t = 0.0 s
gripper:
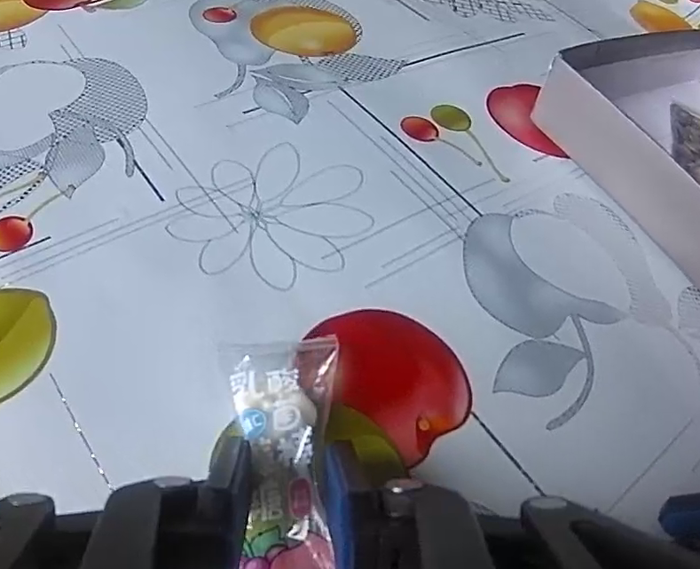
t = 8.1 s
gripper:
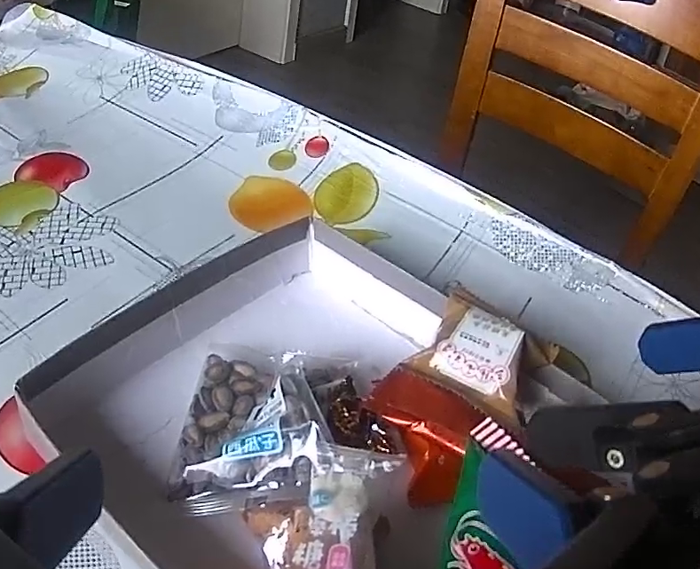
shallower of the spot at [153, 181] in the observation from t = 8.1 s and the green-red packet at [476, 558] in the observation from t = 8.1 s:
the green-red packet at [476, 558] in the observation from t = 8.1 s
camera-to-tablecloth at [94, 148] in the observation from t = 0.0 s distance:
24.1 centimeters
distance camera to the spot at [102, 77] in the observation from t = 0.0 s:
27.1 centimeters
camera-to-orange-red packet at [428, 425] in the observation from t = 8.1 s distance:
27.9 centimeters
